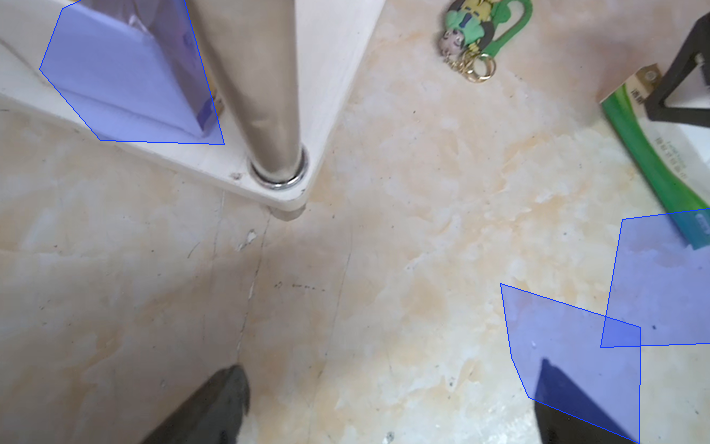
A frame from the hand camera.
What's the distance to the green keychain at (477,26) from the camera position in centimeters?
Approximately 28.9 cm.

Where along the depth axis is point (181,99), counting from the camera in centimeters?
About 15.6 cm.

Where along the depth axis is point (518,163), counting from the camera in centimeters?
About 28.0 cm from the camera.

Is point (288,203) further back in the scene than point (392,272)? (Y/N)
N

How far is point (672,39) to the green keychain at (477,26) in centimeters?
Approximately 23.3 cm.

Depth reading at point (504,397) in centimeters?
I'd estimate 23.5 cm.

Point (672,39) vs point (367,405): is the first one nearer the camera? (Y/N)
N

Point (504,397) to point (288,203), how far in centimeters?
It's about 17.8 cm.

